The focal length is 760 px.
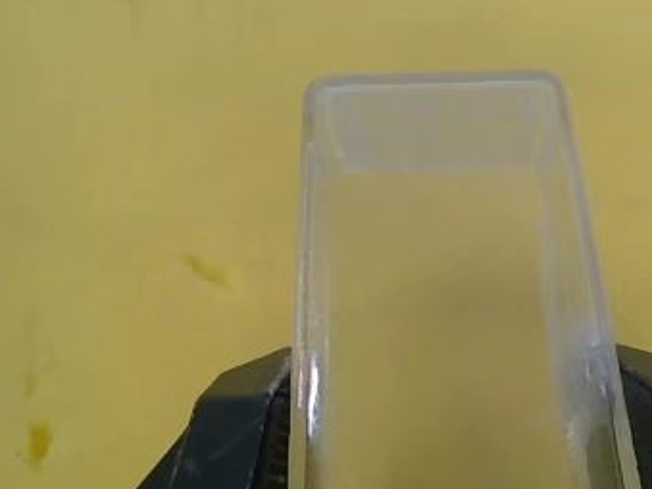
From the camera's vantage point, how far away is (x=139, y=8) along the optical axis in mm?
188

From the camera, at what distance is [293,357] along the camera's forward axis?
0.265 feet

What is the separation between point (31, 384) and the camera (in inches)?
5.05

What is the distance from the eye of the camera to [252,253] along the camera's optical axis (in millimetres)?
138

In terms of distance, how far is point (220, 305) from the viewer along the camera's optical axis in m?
0.133

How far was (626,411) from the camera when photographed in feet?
0.259

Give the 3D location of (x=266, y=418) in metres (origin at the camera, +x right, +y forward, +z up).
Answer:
(-0.006, 0.073, -0.017)

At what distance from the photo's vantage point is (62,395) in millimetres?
127

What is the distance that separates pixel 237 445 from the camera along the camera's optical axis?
0.070m

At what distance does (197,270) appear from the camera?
0.456 ft
